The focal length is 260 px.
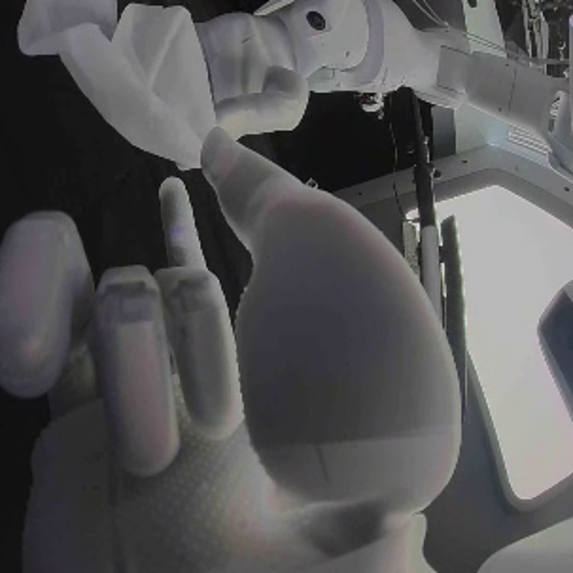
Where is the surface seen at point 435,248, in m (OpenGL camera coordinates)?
(0.357, 0.062, -0.563)

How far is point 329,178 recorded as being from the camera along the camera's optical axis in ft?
9.893

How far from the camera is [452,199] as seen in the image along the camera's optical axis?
6.862 feet

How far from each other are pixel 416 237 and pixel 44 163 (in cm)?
91.6

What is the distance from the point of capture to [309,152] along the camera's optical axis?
2.806 meters

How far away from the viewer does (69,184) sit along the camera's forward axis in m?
0.458

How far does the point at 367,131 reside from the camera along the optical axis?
8.476 feet

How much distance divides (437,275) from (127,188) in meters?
0.863

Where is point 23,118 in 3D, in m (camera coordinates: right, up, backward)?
(-0.584, 0.288, -0.321)

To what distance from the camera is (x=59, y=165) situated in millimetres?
430

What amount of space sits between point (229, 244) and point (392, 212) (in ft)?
6.104

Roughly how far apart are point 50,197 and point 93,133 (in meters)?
0.221

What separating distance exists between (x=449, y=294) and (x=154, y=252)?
0.828 metres

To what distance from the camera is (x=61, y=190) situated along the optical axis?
0.439 m

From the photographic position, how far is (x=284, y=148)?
2.778 metres

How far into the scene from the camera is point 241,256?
4.695ft

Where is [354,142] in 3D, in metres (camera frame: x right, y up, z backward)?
(0.804, 1.272, -2.690)

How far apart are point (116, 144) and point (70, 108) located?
173 mm
